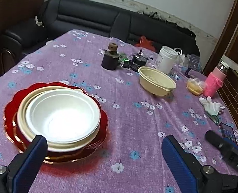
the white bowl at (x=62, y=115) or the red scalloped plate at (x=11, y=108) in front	the red scalloped plate
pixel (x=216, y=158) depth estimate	381mm
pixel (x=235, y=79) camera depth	1124mm
